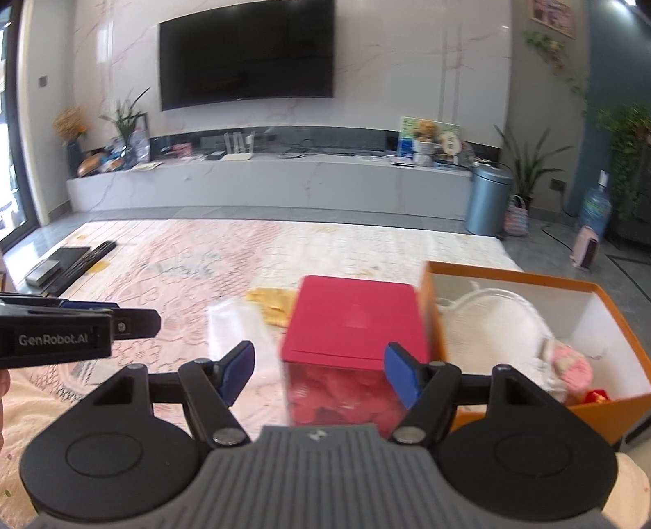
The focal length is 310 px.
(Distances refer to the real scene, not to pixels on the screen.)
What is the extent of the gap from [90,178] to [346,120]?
1980mm

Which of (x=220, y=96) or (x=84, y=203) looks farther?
(x=84, y=203)

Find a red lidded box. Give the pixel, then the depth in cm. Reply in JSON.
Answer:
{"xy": [353, 318], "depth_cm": 26.5}

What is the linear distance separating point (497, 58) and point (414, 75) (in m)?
0.623

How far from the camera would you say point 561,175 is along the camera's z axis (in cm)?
178.8

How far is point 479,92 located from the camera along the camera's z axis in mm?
1598

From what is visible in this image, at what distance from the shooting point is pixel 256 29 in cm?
143.7

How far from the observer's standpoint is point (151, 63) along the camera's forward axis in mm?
1587

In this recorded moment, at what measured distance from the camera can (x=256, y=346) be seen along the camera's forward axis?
1.253ft

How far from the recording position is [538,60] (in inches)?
54.46

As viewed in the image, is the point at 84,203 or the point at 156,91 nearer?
the point at 156,91

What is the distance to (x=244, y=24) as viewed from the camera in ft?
4.651

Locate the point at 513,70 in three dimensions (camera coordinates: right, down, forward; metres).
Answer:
(1.272, -1.322, 1.471)

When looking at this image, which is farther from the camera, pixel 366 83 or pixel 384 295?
pixel 366 83

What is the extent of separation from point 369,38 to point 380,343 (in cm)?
194.2

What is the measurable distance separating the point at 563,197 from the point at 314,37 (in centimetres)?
215.7

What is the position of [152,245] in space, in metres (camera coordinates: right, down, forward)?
(-0.388, -0.045, 0.613)

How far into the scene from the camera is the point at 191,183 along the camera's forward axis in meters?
1.834
